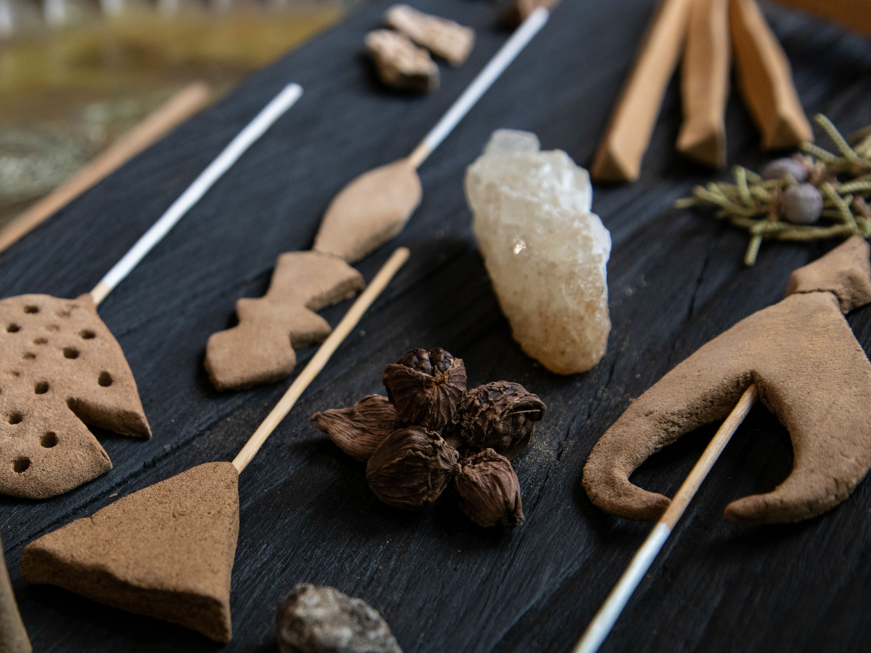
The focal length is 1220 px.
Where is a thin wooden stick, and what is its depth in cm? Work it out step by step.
Location: (321, 357)
Edge pixels: (239, 473), (406, 250)
Span in pixels = √((406 - 239)² + (473 - 250)²) = 279 px
Physical span ≈ 6.6 cm
Depth = focal length · physical span / span in pixels = 1220 · 6.6 / 279 = 28.9 cm
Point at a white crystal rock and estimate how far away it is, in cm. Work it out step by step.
Location: (541, 249)
Edge pixels: (504, 130), (581, 370)
Span in pixels = √((581 - 504)² + (370 - 130)²) = 252 px
Physical span ≈ 5.9 cm
Depth = focal length · physical span / span in pixels = 1220 · 5.9 / 252 = 28.6 cm
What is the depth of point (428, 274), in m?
0.318
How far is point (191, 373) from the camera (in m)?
0.288
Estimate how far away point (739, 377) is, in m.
0.268
